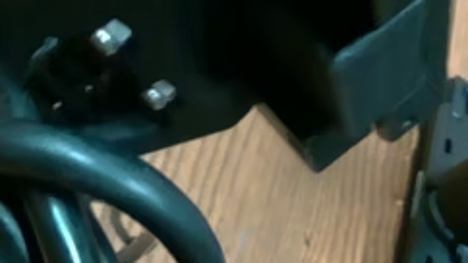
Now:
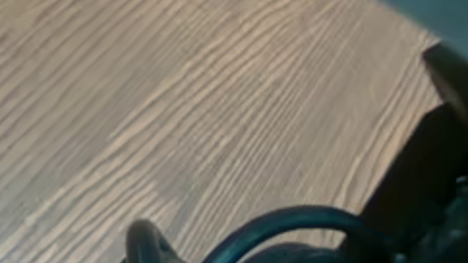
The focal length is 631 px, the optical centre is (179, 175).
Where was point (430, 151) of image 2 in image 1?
moved
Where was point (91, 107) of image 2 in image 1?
out of view
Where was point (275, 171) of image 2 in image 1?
out of view
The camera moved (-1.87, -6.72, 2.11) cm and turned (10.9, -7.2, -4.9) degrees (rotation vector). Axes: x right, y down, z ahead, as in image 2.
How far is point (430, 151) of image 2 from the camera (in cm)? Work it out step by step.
Same point in image 1: it moved, so can't triangulate
Depth by eye: about 13.5 cm
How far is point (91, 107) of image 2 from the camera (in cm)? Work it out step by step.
Same point in image 1: out of view, so can't triangulate
Depth by eye: about 47.6 cm
